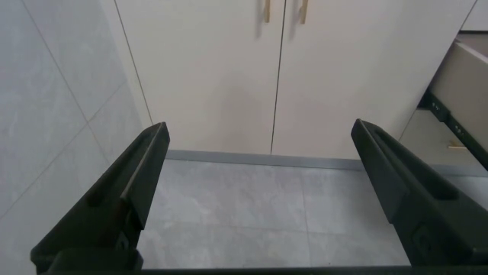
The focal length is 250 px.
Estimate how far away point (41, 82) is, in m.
0.418
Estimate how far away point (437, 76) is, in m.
0.651
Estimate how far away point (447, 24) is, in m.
0.562
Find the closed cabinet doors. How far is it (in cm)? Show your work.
Pixel: (229, 69)
Edges: (138, 77), (277, 77)
Size in pixels = 277 - 138 = 139 px
True size: about 39.0 cm
Distance from the camera = focal length * true size / size in pixels = 250 * 39.0 / 139 = 70.1 cm
